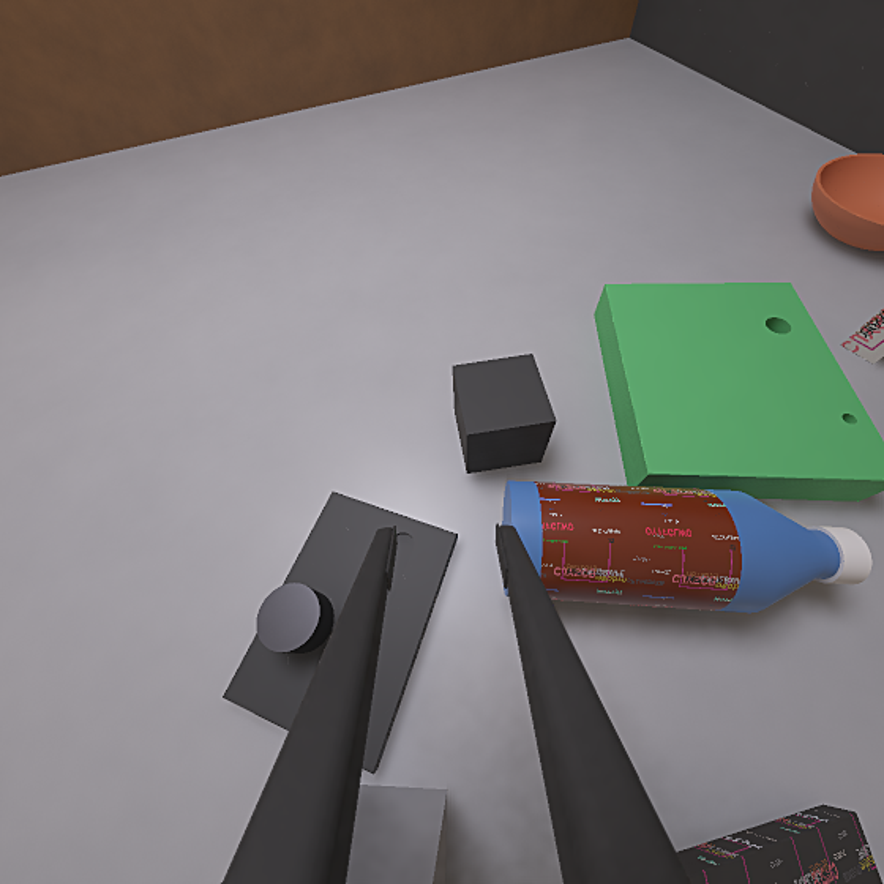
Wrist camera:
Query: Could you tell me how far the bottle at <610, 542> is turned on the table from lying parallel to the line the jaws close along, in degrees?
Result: About 5 deg
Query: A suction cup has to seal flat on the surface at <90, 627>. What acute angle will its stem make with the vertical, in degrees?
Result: About 0 deg
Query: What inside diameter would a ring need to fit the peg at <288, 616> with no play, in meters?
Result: About 0.03 meters
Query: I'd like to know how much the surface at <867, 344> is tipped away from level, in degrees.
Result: About 90 deg
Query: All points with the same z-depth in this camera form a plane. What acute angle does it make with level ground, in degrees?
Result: About 30 deg
